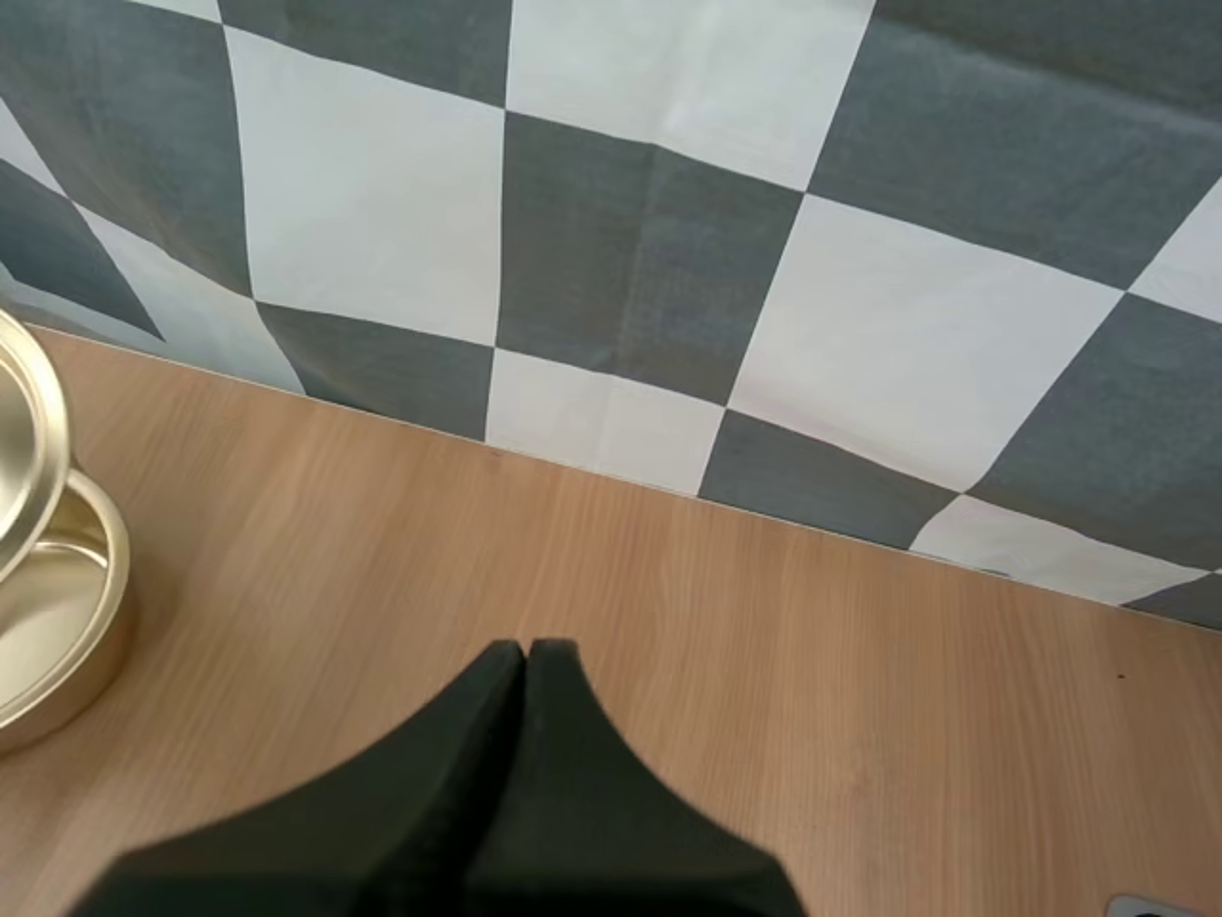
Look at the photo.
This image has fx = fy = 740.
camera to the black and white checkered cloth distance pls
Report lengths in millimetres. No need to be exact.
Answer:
371
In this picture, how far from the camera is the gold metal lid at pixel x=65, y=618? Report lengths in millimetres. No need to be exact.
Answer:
367
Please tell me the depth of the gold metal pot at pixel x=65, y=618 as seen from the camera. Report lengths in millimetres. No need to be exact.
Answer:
367
